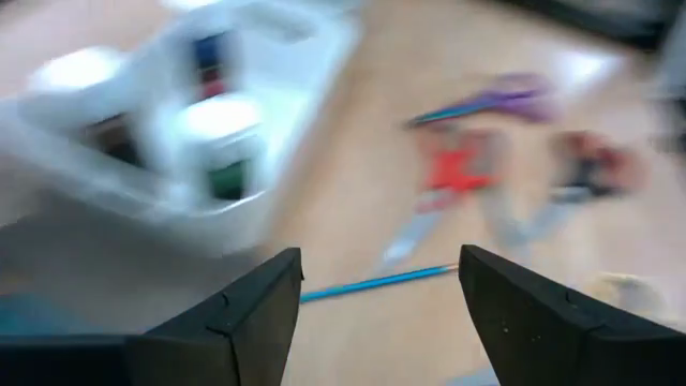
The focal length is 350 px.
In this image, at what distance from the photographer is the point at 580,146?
371mm

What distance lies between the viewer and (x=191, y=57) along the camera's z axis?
22.8 centimetres

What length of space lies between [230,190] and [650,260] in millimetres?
353

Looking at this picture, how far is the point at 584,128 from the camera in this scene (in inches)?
15.53

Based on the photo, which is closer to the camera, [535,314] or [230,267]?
[535,314]

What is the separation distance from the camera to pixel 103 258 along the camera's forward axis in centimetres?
21.4

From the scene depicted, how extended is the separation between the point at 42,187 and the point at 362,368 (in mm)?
233

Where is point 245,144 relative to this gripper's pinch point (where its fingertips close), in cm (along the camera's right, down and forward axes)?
(-6.0, -4.5, 6.3)

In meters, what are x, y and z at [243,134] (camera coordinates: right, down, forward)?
(-0.049, -0.030, 0.167)

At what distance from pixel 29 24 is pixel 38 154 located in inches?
10.07

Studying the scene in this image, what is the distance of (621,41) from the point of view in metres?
0.536

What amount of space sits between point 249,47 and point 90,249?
0.659 feet

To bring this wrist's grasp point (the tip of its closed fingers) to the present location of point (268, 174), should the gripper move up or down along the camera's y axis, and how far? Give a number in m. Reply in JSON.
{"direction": "up", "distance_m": 0.031}

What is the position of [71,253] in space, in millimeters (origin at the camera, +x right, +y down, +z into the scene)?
(-170, 35, 212)

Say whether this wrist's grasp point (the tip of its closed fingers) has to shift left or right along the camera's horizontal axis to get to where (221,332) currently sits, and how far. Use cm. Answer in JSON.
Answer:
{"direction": "left", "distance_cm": 3.1}

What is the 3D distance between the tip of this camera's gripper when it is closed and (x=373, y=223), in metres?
0.160

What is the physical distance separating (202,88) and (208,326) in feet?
0.738

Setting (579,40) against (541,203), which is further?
(579,40)

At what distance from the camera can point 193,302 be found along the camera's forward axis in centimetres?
21.1

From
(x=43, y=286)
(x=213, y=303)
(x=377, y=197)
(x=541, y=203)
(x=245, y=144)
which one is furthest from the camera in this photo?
(x=541, y=203)

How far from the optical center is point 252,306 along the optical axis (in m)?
0.068

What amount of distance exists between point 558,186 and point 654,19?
0.393m

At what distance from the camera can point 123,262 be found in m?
0.216

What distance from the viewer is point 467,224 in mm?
285

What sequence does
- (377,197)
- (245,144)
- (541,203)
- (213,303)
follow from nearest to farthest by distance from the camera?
(213,303), (245,144), (377,197), (541,203)

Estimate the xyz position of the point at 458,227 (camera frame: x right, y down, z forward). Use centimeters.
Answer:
(9.1, 2.5, 28.1)
